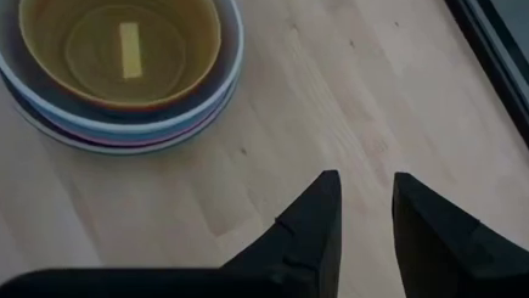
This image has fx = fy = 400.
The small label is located 26.7cm from the end effector's fingertips.
